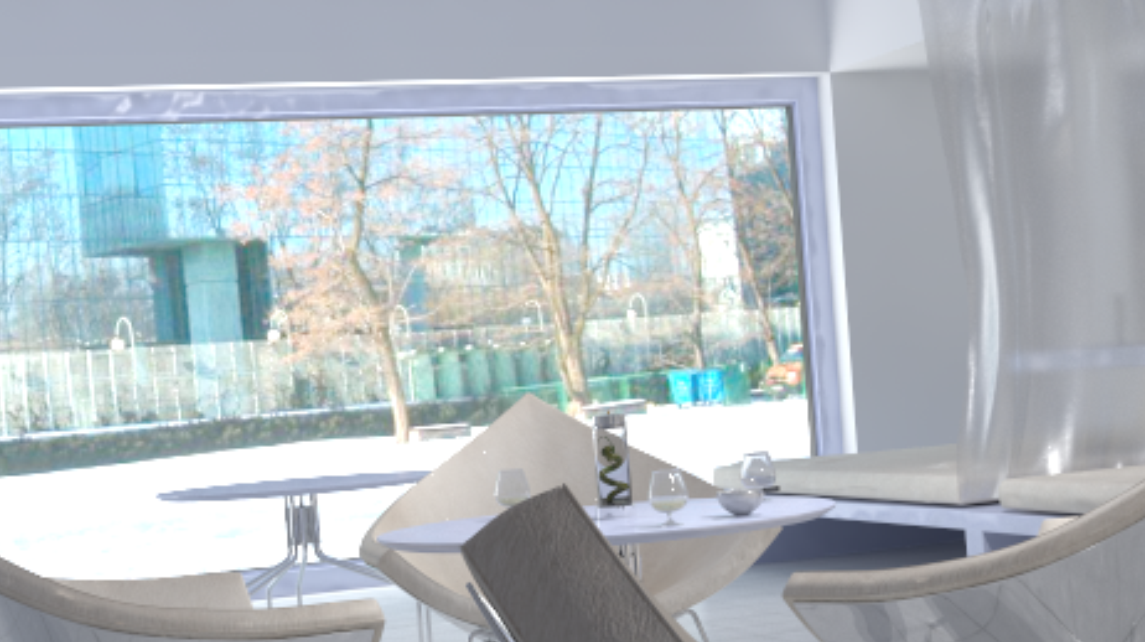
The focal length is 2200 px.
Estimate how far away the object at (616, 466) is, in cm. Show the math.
Edge pixels: (607, 409), (616, 510)
Real span ≈ 18.4 cm
Span in pixels = √((616 − 607)² + (510 − 409)²) = 101 px
Distance from the camera = focal length × real span / span in pixels = 2200 × 18.4 / 101 = 400.8 cm
